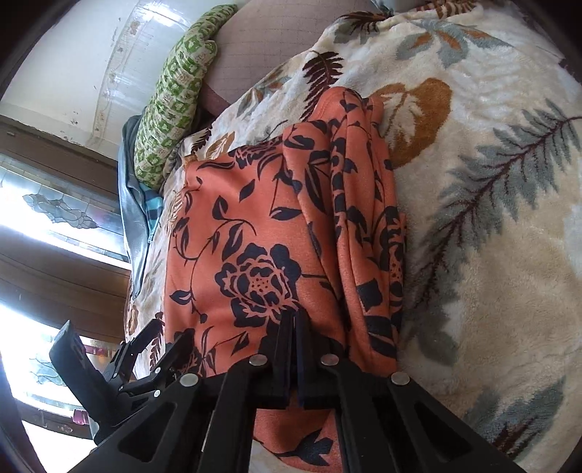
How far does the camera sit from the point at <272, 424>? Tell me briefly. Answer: Roughly 9.0 centimetres.
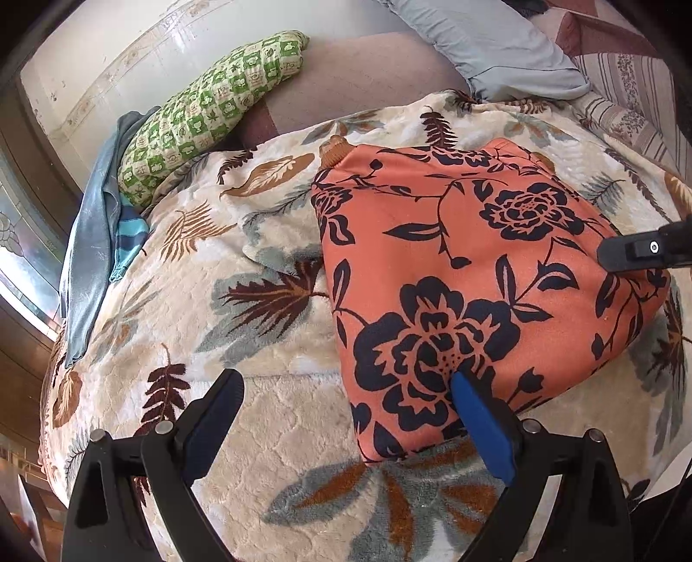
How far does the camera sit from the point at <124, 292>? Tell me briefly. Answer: Roughly 31.9 centimetres.
